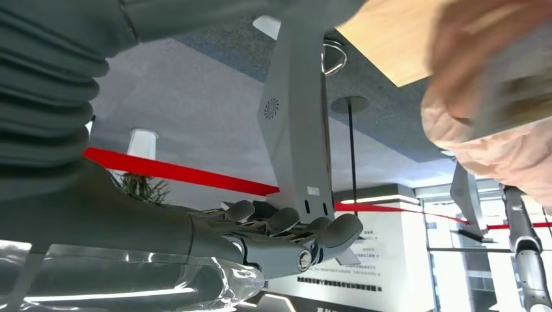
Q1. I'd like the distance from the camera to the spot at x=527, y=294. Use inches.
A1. 52

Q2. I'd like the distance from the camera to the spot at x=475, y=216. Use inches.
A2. 114

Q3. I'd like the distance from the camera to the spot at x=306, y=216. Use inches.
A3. 39

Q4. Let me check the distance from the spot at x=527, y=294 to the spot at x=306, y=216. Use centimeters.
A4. 120

